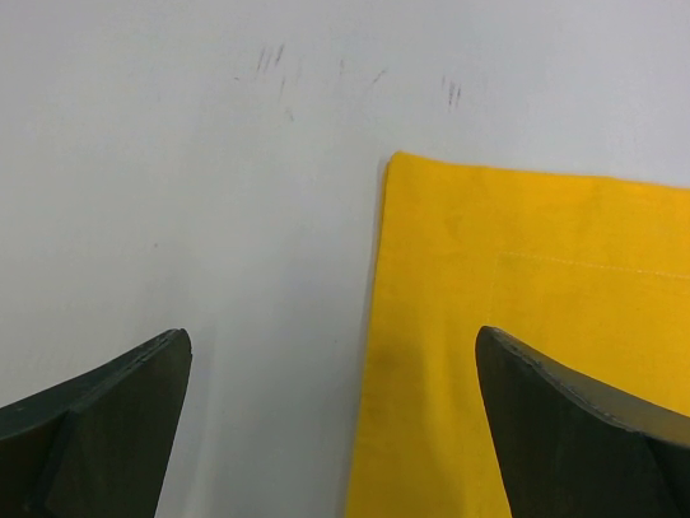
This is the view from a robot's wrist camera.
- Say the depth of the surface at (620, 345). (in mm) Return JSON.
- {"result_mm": 190}
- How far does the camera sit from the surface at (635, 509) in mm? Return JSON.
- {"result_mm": 70}
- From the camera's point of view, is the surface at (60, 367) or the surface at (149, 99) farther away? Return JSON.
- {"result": "surface at (149, 99)"}
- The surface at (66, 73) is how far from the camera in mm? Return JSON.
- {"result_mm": 245}
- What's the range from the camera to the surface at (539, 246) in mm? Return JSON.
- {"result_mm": 208}
